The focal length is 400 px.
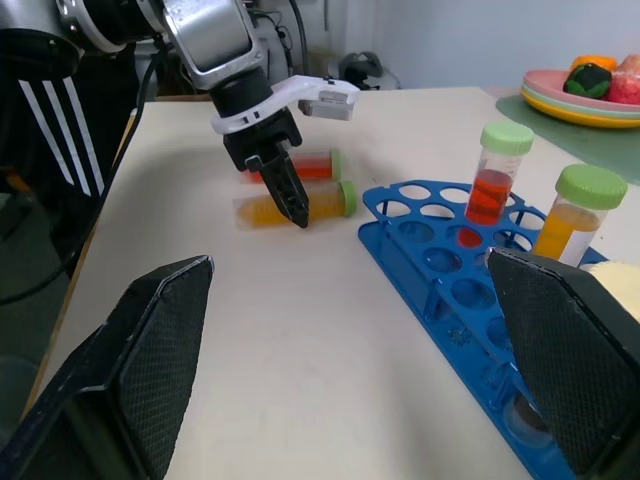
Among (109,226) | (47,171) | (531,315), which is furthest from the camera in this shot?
(47,171)

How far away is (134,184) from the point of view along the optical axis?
1.426 ft

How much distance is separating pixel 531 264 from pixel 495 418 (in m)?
0.185

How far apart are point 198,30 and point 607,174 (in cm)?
28.3

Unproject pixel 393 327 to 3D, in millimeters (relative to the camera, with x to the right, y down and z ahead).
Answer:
(58, 64, 283)

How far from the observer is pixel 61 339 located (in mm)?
271

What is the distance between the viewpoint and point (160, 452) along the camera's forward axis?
68 mm

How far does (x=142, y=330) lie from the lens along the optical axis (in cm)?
6.4

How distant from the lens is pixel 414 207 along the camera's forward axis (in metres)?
0.329

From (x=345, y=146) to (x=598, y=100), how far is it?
1.247 feet

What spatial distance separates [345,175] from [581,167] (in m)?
0.254

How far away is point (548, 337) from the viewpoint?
7.5cm

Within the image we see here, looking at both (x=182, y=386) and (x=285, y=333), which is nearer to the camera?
(x=182, y=386)

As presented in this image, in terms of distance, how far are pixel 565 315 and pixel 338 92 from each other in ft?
0.925

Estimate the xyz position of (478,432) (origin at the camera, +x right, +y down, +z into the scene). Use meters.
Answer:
(0.096, 0.112, 0.224)

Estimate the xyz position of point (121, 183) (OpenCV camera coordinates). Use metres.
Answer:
(-0.215, -0.062, 0.437)

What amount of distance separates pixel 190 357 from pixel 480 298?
219 millimetres

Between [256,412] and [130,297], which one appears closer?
[130,297]

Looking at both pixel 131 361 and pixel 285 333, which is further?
pixel 285 333

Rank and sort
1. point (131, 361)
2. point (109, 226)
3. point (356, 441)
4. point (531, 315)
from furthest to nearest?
point (109, 226) → point (356, 441) → point (531, 315) → point (131, 361)

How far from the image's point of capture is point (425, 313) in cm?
27.9

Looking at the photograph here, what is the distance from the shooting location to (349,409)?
233 millimetres

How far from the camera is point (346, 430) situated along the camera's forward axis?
223 mm
